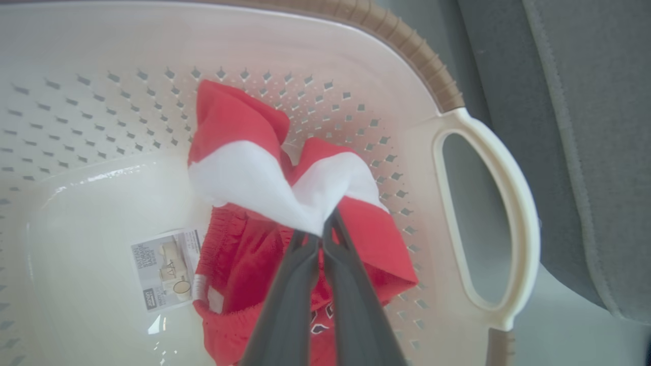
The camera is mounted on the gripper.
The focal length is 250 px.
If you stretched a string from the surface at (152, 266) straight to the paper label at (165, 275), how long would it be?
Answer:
approx. 0.5 inches
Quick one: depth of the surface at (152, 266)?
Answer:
approx. 8.4 inches
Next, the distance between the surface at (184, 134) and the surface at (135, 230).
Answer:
approx. 3.7 inches
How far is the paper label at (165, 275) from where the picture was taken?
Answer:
approx. 8.5 inches
